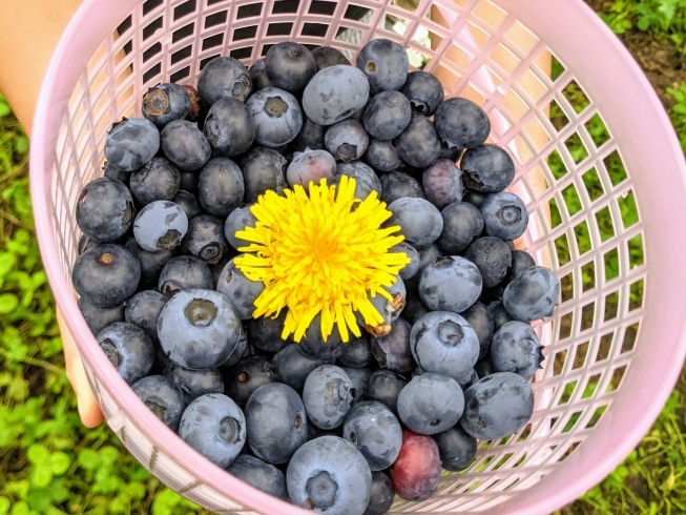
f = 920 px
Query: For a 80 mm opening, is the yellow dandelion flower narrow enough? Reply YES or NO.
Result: YES
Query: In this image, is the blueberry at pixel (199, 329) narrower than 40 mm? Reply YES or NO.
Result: YES
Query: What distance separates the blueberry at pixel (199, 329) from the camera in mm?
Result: 196 mm
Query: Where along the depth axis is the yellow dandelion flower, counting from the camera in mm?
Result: 200 mm
